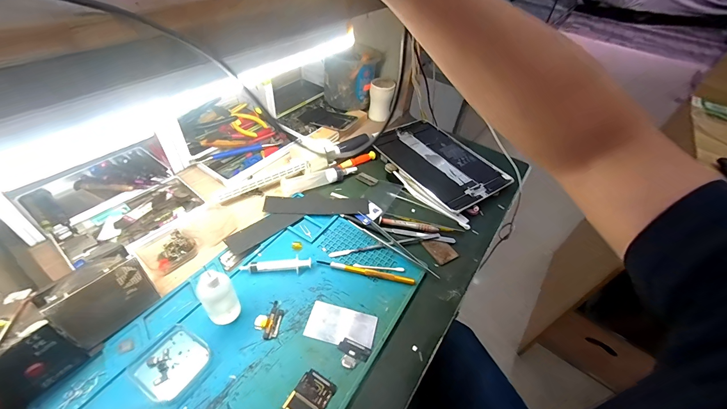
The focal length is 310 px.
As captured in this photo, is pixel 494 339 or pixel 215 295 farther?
pixel 494 339

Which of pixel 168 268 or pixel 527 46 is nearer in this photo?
pixel 527 46

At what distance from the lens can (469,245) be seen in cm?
47.7

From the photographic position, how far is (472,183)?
0.567m

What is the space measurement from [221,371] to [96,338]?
0.440 ft

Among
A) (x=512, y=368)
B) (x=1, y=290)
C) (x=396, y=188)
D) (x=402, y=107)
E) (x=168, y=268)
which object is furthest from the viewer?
(x=512, y=368)

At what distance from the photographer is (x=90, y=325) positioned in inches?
12.60

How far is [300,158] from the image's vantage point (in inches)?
21.72

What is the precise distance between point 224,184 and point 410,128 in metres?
0.391

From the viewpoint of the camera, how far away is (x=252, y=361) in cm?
33.7

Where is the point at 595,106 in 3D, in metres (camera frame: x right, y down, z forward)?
(0.179, -0.075, 0.240)

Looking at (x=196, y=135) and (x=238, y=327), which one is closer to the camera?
(x=238, y=327)

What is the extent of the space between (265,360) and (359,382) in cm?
10.5

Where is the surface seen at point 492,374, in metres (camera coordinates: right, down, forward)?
(0.262, 0.344, 0.632)

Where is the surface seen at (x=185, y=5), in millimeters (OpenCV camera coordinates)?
(-146, -162, 255)

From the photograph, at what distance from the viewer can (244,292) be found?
391mm

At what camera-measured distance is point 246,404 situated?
31.0cm

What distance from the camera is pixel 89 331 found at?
1.050 ft

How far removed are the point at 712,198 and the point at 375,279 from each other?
1.060 ft

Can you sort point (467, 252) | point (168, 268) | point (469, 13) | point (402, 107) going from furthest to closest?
point (402, 107) > point (467, 252) > point (168, 268) > point (469, 13)

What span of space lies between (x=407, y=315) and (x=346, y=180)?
26.7 centimetres

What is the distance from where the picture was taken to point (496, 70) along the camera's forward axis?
245mm

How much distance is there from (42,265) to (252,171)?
29.6cm
